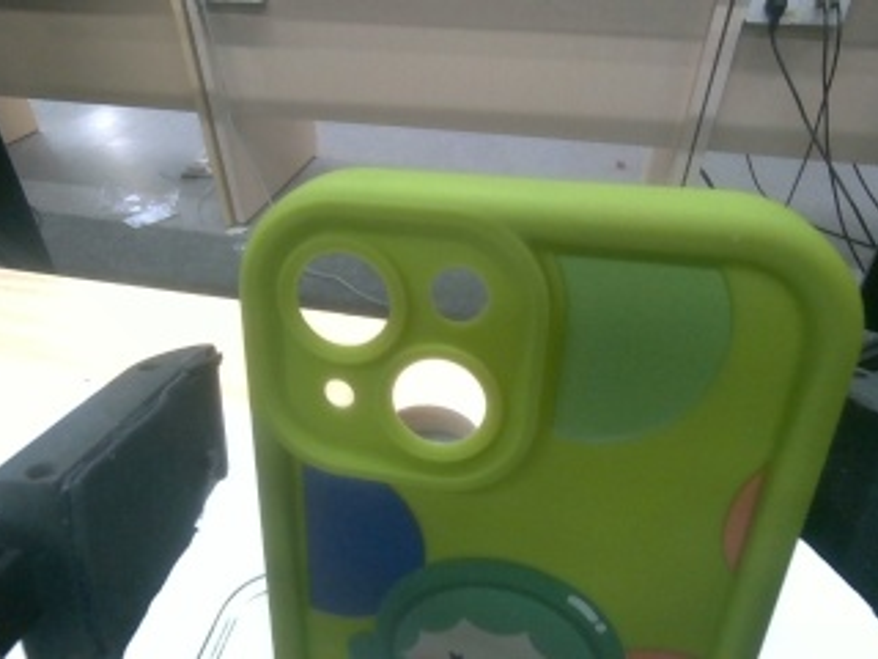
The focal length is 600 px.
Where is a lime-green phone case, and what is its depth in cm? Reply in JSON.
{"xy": [566, 454], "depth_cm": 8.1}
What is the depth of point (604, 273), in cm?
6.0
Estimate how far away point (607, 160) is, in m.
1.83
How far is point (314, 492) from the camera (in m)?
0.09
